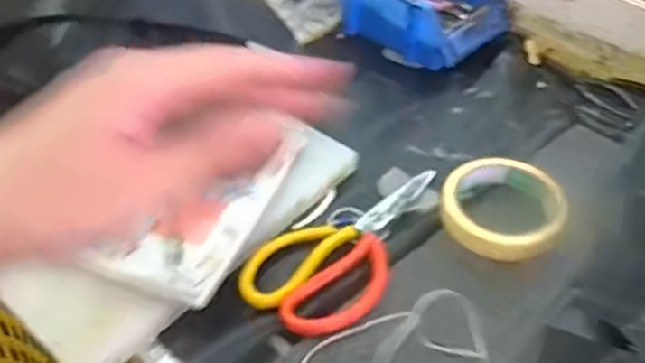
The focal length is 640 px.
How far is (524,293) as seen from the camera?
468 millimetres

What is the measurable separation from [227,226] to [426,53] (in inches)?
12.85

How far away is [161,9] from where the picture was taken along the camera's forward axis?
577 millimetres

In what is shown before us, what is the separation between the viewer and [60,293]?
18.18 inches

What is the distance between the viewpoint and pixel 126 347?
45.8 cm

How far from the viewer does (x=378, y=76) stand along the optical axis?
721 millimetres

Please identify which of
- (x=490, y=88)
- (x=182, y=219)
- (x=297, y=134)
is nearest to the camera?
(x=182, y=219)

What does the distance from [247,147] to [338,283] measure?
0.983 ft

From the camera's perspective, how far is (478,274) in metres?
0.486

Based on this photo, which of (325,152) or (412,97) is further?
(412,97)

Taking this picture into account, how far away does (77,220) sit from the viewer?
8.17 inches

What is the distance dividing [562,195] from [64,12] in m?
0.430

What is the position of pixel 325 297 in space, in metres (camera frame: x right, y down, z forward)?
(0.002, 0.089, 0.489)

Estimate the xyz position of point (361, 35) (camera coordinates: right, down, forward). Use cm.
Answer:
(4.8, -17.9, 78.2)

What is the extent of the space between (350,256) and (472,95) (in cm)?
27.1

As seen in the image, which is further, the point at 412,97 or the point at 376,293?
the point at 412,97

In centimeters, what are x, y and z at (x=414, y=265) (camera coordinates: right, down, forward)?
(7.1, 6.5, 49.4)

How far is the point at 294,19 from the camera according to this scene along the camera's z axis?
2.707ft

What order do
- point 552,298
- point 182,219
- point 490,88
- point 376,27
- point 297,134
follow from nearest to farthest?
point 552,298, point 182,219, point 297,134, point 490,88, point 376,27

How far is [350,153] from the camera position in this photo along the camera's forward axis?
0.601m

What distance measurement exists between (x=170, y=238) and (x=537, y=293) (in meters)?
0.279

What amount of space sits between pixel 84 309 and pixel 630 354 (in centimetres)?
36.7

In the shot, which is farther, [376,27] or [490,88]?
[376,27]
